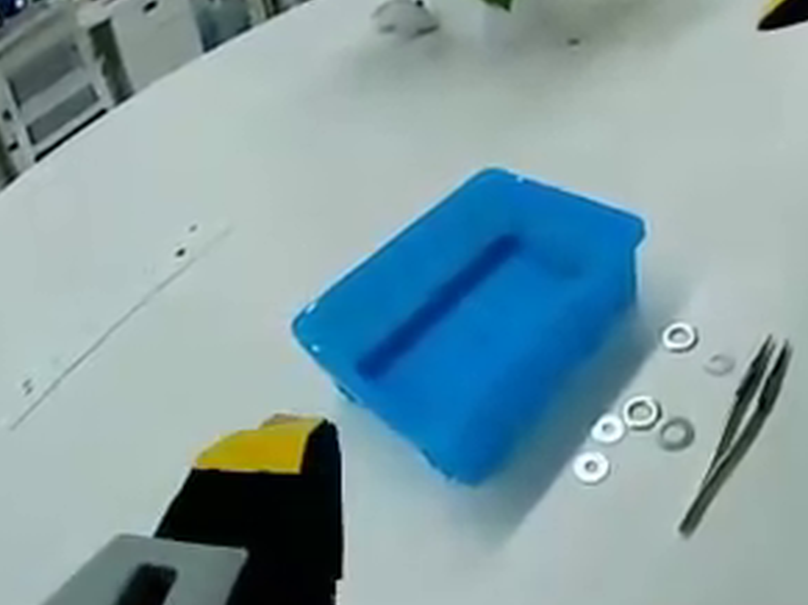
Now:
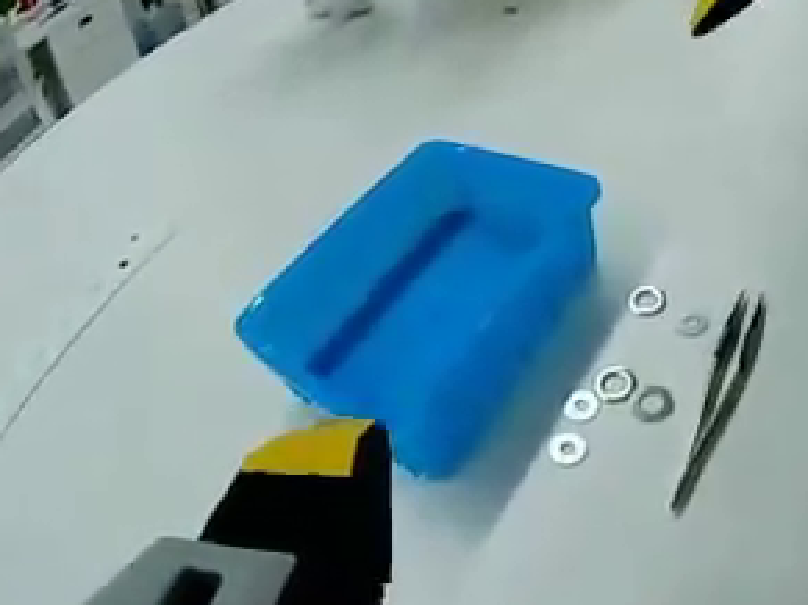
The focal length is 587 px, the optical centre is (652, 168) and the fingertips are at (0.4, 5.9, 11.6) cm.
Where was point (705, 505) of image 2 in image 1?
[717, 530]
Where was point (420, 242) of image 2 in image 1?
[470, 264]
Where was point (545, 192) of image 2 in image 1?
[593, 229]
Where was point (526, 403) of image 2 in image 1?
[556, 423]
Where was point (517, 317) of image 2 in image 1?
[556, 342]
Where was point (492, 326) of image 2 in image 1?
[532, 348]
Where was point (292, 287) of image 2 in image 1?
[349, 295]
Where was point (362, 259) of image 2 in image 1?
[415, 275]
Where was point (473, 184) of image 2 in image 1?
[526, 215]
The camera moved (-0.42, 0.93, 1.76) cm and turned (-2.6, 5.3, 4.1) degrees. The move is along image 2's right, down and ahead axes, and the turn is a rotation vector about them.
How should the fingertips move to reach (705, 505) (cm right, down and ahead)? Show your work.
Same point in image 1: (717, 530)
Lens distortion: too large to triangulate
Depth by eye ≈ 20.7 cm
Right of the camera ≈ 2.1 cm
Down from the camera ≈ 13.5 cm
From the fingertips = (right, down, depth) - fingertips = (2.1, 13.5, 20.7) - (0.4, 5.9, 11.6) = (1.7, 7.6, 9.1) cm
Between the fingers? no
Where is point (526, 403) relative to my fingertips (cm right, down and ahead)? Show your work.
Same point in image 1: (556, 423)
Lens distortion: too large to triangulate
Depth by eye ≈ 25.0 cm
Right of the camera ≈ -5.8 cm
Down from the camera ≈ 10.8 cm
From the fingertips = (right, down, depth) - fingertips = (-5.8, 10.8, 25.0) - (0.4, 5.9, 11.6) = (-6.2, 4.9, 13.4) cm
Between the fingers? no
